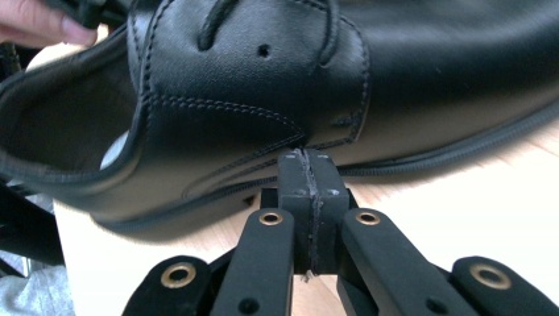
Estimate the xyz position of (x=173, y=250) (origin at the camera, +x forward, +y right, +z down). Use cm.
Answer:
(17.4, -6.4, 5.7)

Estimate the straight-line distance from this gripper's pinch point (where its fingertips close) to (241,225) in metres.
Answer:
0.069

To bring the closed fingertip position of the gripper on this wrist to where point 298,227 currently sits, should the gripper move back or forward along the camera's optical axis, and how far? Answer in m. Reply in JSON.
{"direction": "back", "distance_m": 0.032}

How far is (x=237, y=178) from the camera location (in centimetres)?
12.5

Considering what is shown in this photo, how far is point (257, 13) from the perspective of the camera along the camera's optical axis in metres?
0.085

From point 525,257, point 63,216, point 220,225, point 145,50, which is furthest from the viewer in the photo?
point 63,216

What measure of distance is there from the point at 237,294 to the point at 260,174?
0.078 meters

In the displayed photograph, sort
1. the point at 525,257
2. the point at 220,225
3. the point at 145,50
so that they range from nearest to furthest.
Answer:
the point at 145,50 < the point at 525,257 < the point at 220,225

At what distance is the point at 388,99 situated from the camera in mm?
119

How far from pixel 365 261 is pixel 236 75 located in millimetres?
63

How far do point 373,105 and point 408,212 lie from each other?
2.20 inches

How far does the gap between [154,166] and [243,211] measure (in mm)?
65

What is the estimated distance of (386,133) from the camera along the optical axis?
0.422ft

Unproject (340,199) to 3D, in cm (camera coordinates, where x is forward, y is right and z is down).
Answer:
(7.7, 1.7, 1.1)

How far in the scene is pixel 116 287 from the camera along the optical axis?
0.581ft

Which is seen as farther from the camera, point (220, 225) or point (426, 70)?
point (220, 225)

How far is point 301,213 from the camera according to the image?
7.9 centimetres

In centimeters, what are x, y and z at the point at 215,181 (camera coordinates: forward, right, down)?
(12.3, -2.7, 1.0)

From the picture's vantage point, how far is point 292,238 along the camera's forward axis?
0.211 feet

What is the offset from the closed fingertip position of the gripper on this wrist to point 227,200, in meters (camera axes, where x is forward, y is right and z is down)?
(0.043, -0.037, 0.017)

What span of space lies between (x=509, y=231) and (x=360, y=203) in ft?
0.203

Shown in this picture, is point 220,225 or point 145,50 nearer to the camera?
point 145,50

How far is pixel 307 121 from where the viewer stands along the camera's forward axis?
0.098 meters

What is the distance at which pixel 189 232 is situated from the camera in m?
0.175

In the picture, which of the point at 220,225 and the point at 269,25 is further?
the point at 220,225

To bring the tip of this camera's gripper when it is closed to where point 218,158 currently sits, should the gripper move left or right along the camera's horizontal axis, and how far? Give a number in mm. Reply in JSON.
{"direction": "left", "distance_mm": 30}

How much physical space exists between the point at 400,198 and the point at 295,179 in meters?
0.080
